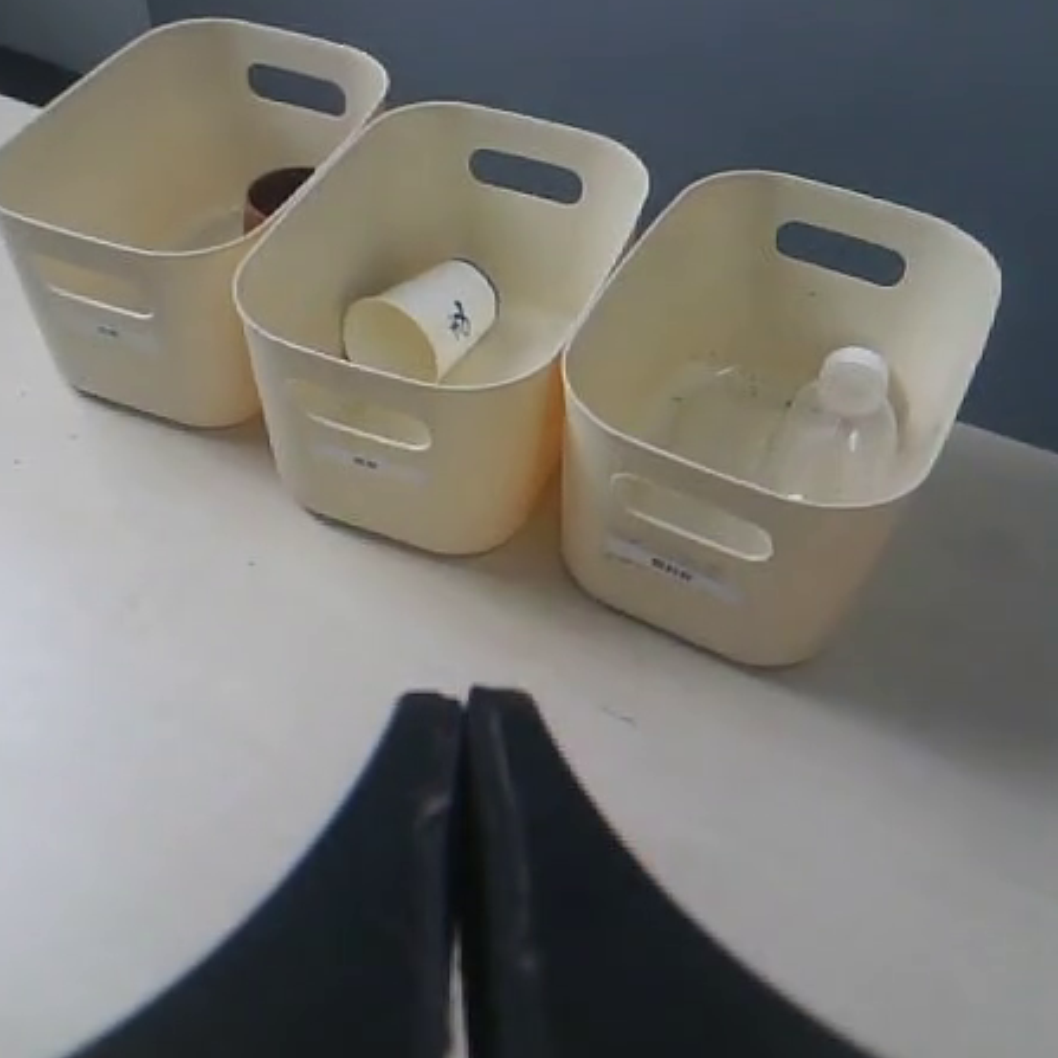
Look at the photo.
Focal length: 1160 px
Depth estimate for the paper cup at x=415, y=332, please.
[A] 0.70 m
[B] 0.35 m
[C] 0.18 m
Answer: A
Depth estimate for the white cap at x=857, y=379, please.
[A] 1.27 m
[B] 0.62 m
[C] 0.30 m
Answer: B
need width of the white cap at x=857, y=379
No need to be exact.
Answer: 0.04 m
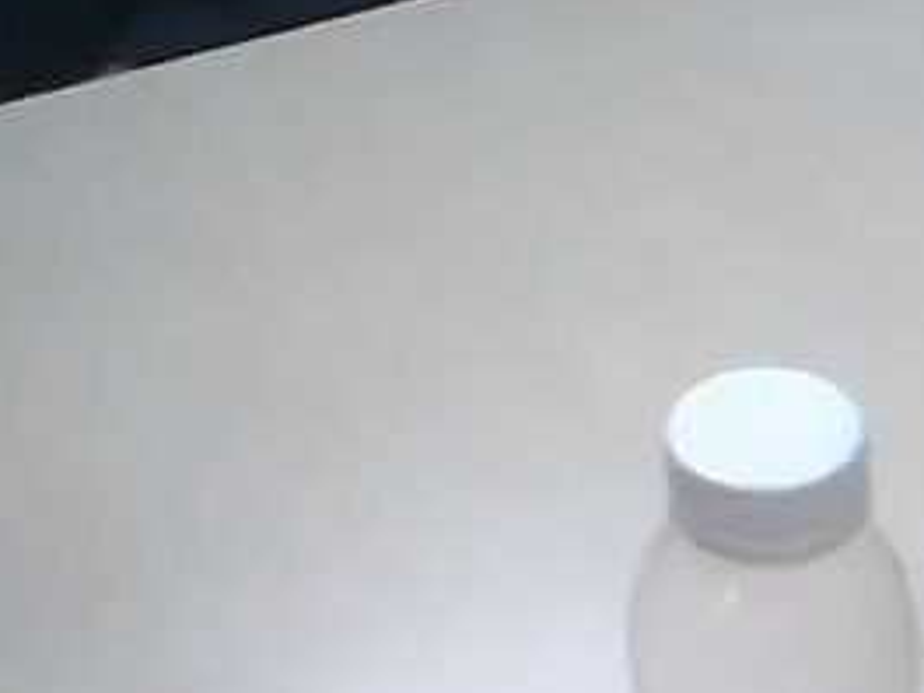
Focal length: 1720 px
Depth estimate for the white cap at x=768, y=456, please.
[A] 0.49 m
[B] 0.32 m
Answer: B
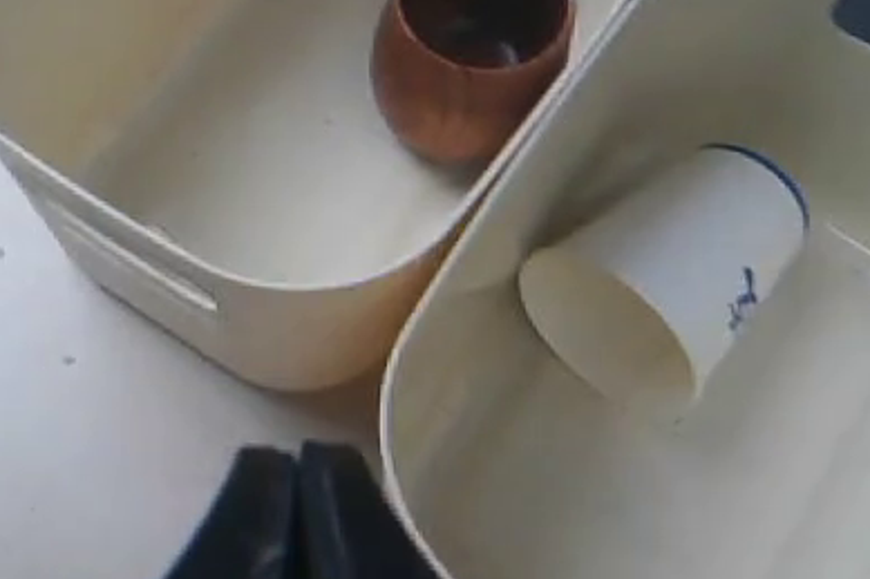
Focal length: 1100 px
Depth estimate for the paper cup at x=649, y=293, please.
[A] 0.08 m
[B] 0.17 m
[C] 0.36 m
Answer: C
